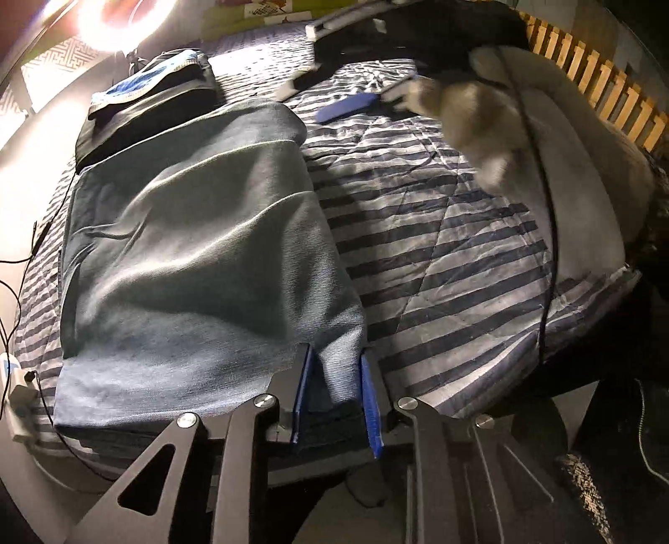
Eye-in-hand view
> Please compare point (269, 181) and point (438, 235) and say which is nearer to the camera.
Point (269, 181)
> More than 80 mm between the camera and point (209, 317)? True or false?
True
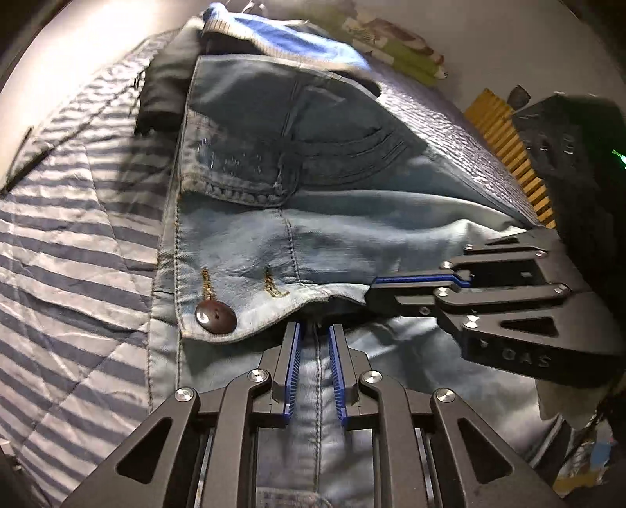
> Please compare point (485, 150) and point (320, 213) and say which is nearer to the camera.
Point (320, 213)
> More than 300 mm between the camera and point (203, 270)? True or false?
False
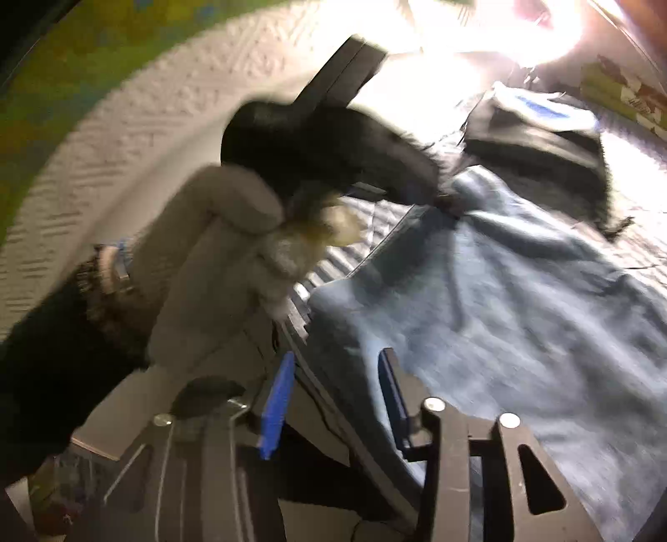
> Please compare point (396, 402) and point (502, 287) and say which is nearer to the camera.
Point (396, 402)
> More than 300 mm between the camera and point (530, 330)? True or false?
False
